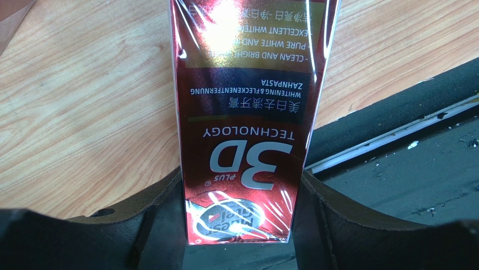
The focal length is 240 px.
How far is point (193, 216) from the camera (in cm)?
11.5
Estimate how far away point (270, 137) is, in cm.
10.1
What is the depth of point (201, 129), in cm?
9.8
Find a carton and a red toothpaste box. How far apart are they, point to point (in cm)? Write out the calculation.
Carton: pixel (242, 140), depth ≈ 10.1 cm
Red toothpaste box: pixel (247, 112), depth ≈ 9.6 cm
Offset in the image plane ≈ 1.1 cm
Depth offset = 10.1 - 9.6 = 0.5 cm
Distance = √(offset in the image plane² + depth offset²) = √(1.1² + 0.5²) = 1.2 cm
